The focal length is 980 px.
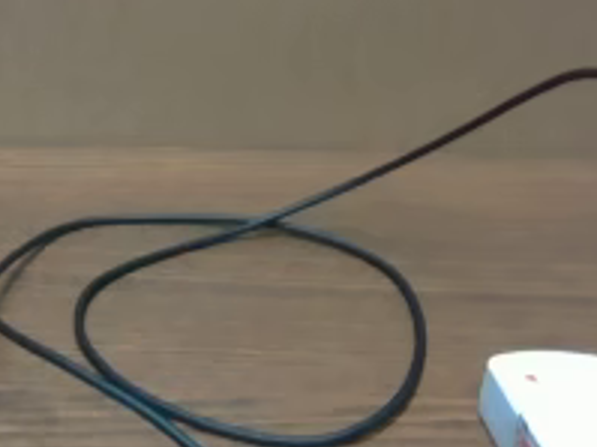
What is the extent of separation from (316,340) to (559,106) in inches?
11.17

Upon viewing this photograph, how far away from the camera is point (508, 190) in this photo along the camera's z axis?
62.3 centimetres

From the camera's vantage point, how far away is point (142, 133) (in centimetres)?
62.4

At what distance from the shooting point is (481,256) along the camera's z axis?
1.792 ft

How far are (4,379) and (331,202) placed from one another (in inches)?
9.55

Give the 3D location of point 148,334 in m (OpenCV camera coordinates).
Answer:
(-0.069, 0.051, 0.446)

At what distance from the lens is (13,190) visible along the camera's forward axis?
0.56 meters

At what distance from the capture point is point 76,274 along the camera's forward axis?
1.589 feet

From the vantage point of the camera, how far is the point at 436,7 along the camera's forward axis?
62.0 centimetres

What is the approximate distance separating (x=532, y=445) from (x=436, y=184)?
289mm

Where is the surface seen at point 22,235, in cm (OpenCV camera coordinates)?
(-14.8, 0.7, 51.2)

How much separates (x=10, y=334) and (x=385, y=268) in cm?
19.9

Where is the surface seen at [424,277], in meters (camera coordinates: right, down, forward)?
(0.059, 0.027, 0.520)

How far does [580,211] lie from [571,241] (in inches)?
1.63

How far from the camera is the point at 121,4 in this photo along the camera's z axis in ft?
1.92

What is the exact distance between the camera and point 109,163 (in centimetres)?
60.6

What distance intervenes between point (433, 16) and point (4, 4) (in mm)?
260

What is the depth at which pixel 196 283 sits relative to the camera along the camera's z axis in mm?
489

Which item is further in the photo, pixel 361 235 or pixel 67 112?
pixel 67 112

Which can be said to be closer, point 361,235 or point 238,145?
point 361,235

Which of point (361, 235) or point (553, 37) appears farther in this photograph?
point (553, 37)
